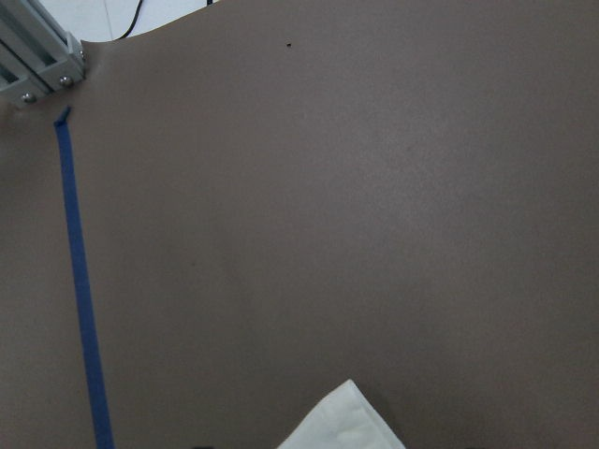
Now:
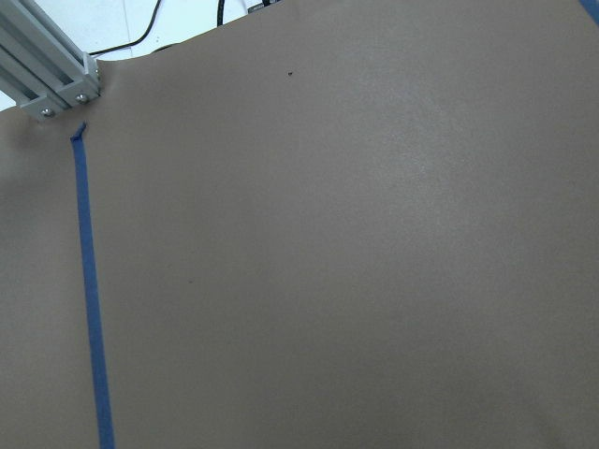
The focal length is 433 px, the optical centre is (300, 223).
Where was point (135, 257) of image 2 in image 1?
[129, 241]
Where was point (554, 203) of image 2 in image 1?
[580, 156]
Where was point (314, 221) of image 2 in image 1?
[325, 190]
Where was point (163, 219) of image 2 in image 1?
[158, 199]
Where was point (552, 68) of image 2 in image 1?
[562, 25]
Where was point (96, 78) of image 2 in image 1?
[81, 59]
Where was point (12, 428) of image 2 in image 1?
out of view
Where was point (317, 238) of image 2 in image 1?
[329, 208]
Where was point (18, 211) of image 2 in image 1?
out of view
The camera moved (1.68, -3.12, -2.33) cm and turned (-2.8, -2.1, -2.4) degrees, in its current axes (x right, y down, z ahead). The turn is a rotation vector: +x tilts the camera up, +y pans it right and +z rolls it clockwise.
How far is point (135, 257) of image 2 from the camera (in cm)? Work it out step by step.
In image 1: (129, 241)
Lens distortion: small
Corrected for the turn = (129, 241) rotated by (2.8, 2.1, 2.4) degrees = (147, 213)
Shift in y = 213 − 257 = -44 px
Pixels from centre = 213 − 223 = -10 px
Depth = (focal length × move down − pixels from centre × move ahead) / shift = (433 × (-3.12) − (-10) × (-2.33)) / (-44) = (-1350.96 − 23.3) / (-44) = -1374.26 / (-44) = 31.2 cm
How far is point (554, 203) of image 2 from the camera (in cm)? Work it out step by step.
In image 1: (580, 156)
Lens distortion: small
Corrected for the turn = (580, 156) rotated by (2.8, 2.1, 2.4) degrees = (609, 145)
Shift in y = 145 − 203 = -58 px
Pixels from centre = 145 − 223 = -78 px
Depth = (focal length × move down − pixels from centre × move ahead) / shift = (433 × (-3.12) − (-78) × (-2.33)) / (-58) = (-1350.96 − 181.74) / (-58) = -1532.7 / (-58) = 26.4 cm
